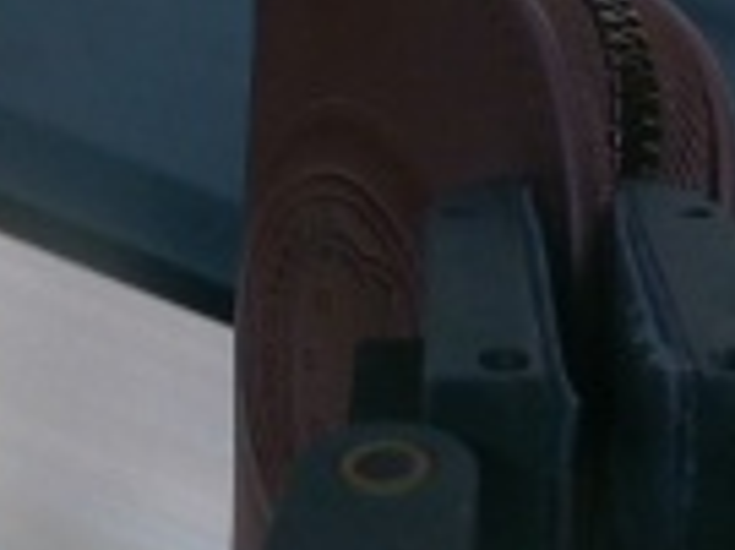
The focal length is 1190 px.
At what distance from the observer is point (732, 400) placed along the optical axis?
0.245 ft

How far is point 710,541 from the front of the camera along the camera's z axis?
0.254ft

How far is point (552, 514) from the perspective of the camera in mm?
79

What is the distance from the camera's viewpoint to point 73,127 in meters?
0.264

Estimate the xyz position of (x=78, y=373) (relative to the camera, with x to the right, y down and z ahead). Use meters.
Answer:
(-0.063, 0.021, 0.271)

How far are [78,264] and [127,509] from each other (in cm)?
5.6

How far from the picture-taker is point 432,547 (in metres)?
0.065

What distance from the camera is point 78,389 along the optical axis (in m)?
0.271

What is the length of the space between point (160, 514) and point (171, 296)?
0.162 ft

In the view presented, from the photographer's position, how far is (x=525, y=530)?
79 mm

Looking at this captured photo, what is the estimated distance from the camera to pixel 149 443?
271 mm

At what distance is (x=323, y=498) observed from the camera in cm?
7.0

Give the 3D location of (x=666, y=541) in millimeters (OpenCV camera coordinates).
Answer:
(20, 18, 78)

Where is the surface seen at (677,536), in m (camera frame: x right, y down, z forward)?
(0.021, 0.017, 0.078)
